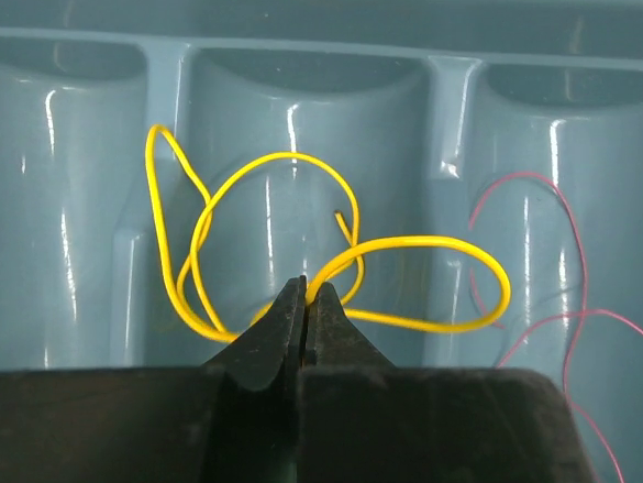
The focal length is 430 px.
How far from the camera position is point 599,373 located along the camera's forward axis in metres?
0.211

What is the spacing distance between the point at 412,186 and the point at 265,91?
0.276 ft

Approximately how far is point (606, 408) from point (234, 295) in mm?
192

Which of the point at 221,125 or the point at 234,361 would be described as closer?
the point at 234,361

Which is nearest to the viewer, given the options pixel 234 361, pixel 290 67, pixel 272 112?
pixel 234 361

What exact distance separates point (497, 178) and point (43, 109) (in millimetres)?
226

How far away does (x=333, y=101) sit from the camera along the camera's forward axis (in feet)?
0.682

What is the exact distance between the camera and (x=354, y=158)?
0.210 m

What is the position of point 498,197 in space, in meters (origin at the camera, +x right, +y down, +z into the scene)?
(0.085, -0.021, 0.205)

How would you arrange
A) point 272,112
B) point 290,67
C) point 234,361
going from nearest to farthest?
1. point 234,361
2. point 290,67
3. point 272,112

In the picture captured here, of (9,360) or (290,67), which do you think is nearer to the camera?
(290,67)

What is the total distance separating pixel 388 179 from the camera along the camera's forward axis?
0.203m

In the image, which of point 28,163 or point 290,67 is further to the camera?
point 28,163

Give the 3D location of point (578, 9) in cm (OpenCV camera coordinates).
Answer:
(8.3, -7.5, 13.5)

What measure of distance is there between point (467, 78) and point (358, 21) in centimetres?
4.9

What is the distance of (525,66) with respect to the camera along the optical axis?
167 mm

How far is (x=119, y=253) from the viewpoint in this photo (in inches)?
6.46

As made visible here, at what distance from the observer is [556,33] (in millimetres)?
148

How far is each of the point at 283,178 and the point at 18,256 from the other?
0.450 feet

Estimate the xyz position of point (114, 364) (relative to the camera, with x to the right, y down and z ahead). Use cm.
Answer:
(-8.0, 4.8, 16.7)

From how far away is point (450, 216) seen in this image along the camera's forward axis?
16.4 centimetres

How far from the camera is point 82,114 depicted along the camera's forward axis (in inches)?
8.40

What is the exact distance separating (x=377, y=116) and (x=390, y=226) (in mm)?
52
